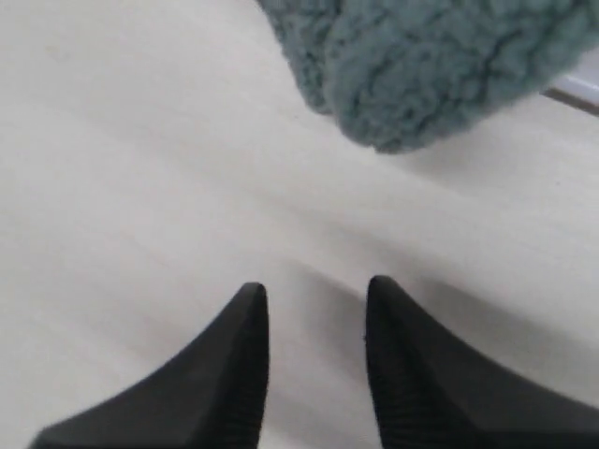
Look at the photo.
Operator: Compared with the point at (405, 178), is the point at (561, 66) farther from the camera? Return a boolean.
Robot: False
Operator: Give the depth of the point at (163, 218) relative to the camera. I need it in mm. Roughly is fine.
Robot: 172
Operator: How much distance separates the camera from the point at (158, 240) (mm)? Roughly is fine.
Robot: 174
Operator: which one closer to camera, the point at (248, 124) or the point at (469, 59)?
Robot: point at (469, 59)
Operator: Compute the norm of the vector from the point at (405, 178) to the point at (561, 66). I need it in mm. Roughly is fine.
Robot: 80
